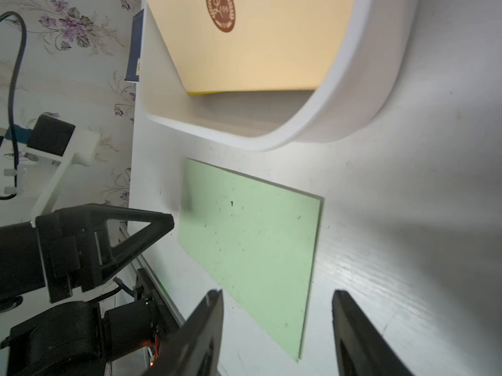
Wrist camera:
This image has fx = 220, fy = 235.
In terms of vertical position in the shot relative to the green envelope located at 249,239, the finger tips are further down.
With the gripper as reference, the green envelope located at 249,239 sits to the left.
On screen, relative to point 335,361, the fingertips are higher.
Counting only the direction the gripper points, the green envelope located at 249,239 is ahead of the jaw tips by 9.5 cm.
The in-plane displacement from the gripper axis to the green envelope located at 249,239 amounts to 2.2 cm to the left and 5.2 cm down.
